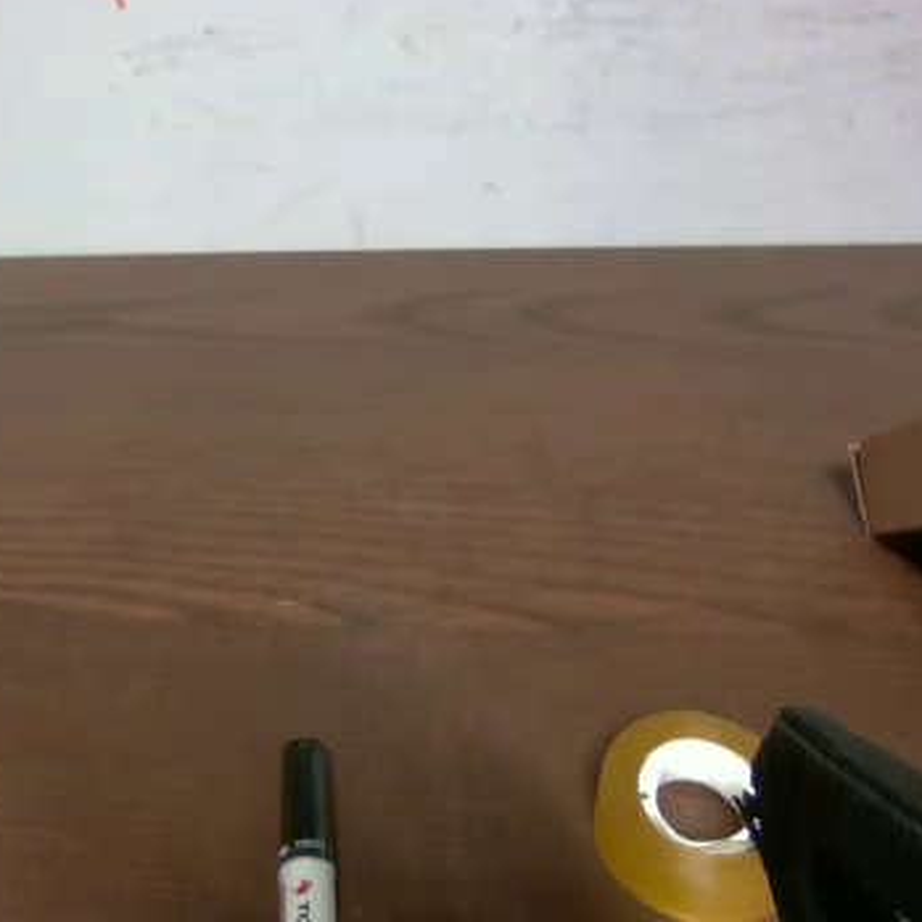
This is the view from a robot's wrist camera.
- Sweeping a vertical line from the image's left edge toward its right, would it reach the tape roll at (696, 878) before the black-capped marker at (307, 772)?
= no
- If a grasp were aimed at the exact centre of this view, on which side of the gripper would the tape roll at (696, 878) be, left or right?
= right
